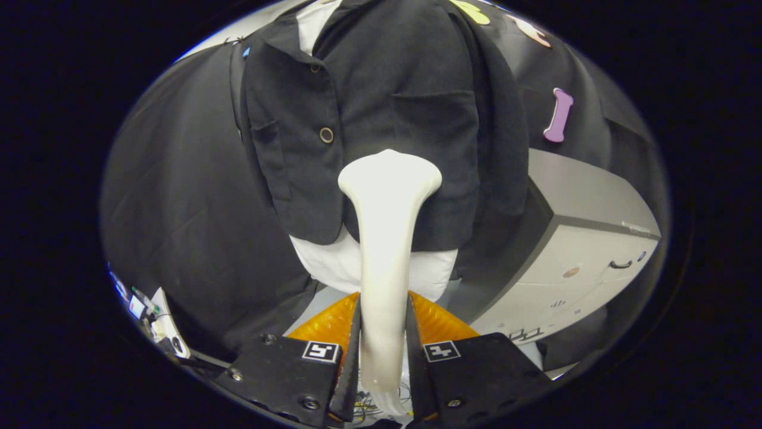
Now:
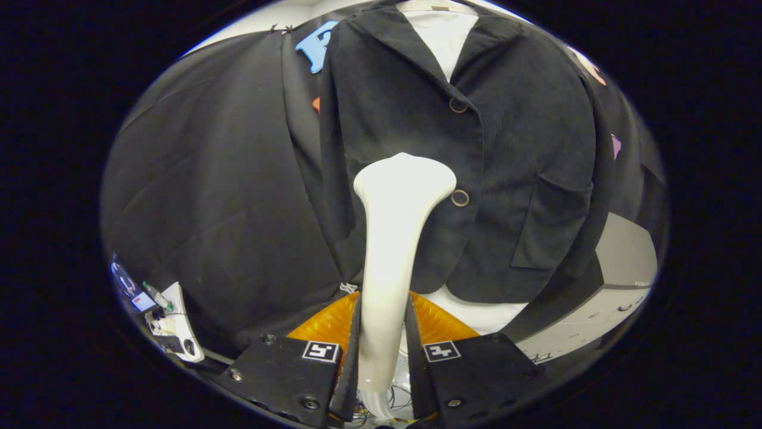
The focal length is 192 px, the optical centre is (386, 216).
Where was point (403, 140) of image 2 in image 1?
[282, 105]
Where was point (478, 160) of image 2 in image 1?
[332, 99]
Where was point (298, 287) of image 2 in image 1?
[269, 280]
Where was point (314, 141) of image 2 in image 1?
hidden
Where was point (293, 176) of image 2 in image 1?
[245, 170]
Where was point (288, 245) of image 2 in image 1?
[250, 237]
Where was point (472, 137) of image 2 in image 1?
[326, 85]
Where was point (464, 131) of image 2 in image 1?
[319, 83]
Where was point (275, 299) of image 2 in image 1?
[250, 294]
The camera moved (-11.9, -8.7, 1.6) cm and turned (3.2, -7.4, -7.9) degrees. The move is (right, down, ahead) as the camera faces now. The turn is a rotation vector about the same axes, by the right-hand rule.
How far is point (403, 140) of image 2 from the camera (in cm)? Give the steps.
Match in image 1: (282, 105)
Lens distortion: too large to triangulate
Depth by eye ≈ 21.3 cm
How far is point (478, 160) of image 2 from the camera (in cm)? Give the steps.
Match in image 1: (332, 99)
Lens distortion: too large to triangulate
Depth by eye ≈ 18.8 cm
